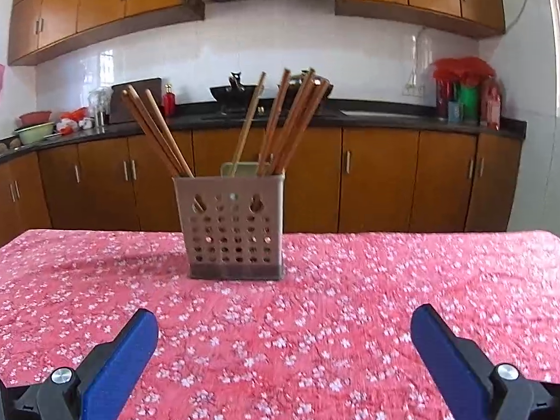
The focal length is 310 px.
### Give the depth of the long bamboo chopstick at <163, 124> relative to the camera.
30.5 cm

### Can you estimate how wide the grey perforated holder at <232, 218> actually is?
12.8 cm

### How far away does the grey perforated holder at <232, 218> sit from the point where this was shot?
36.7 cm

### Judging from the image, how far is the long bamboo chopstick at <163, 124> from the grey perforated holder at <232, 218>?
13.8 cm

